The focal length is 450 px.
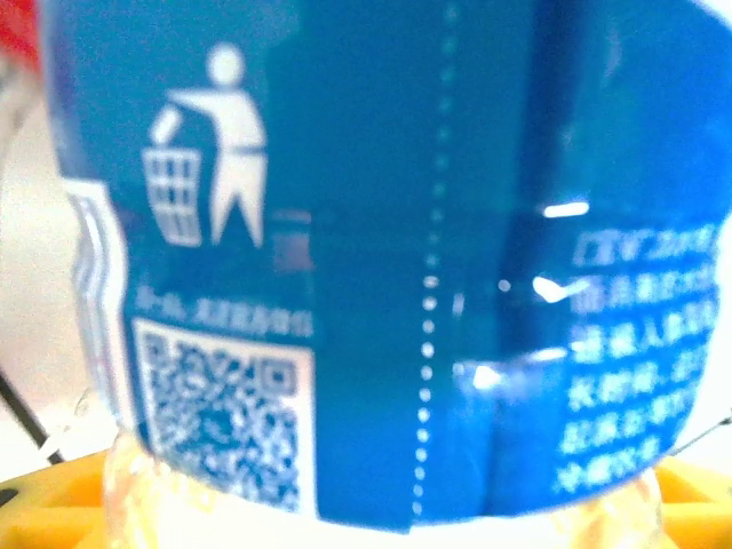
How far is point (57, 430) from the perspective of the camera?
0.120 meters

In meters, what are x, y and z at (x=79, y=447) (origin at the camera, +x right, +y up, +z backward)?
(-0.077, -0.046, -0.122)

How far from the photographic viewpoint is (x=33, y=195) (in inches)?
4.43

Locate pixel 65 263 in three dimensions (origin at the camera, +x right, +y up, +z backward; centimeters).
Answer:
(-7.7, 0.3, -11.6)

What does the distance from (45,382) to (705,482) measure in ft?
0.474

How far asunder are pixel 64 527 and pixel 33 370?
7.7 centimetres

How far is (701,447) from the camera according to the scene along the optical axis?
0.167 meters

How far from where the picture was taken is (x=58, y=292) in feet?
0.382

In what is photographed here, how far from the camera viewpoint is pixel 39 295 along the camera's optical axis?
0.379 feet

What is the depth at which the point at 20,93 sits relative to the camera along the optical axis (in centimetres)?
10.9

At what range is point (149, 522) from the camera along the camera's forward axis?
0.197 ft

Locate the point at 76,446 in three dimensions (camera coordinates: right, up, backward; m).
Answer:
(-0.078, -0.046, -0.122)

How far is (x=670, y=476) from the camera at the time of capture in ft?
0.231

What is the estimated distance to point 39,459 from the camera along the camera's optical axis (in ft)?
0.394
